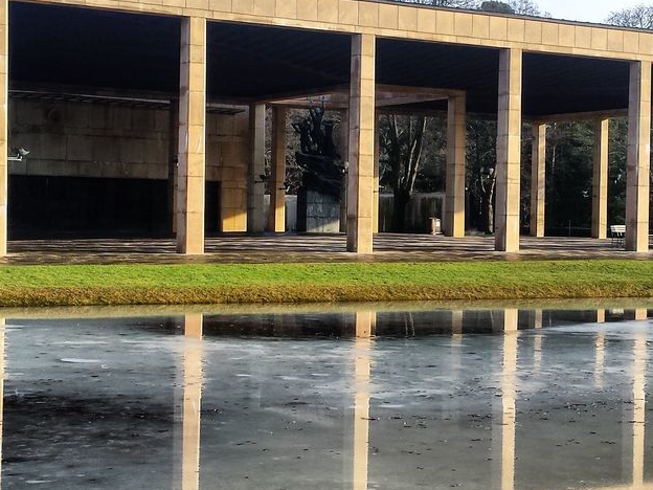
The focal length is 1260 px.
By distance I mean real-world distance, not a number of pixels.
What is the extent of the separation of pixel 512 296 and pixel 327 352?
12.3 metres

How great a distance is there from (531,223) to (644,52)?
1144 inches

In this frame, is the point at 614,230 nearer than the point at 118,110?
No

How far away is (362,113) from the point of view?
4190cm

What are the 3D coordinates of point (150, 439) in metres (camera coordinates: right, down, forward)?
(-1.60, 1.77, 11.65)

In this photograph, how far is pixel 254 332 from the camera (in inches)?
834

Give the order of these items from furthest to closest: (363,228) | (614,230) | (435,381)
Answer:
(614,230) → (363,228) → (435,381)

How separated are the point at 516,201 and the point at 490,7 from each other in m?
31.8

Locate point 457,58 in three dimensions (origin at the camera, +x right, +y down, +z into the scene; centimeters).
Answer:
(515, -734, 4925)

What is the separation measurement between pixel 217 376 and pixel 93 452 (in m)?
4.71

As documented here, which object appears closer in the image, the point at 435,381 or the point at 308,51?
the point at 435,381

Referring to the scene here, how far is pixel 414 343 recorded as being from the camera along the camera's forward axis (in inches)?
773

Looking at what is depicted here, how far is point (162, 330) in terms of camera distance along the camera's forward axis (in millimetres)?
21251

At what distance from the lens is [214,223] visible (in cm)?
6691

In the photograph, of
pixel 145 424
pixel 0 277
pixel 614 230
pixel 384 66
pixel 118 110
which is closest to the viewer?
pixel 145 424

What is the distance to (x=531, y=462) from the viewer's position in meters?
10.6

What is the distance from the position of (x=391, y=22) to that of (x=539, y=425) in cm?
3139

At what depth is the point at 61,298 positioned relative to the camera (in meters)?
26.5

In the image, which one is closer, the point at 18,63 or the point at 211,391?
the point at 211,391

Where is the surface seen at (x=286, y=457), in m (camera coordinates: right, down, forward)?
(-0.34, 1.82, 10.86)

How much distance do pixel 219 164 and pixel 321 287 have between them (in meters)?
38.4

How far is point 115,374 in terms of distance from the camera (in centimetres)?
1572

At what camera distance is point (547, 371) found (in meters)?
16.5
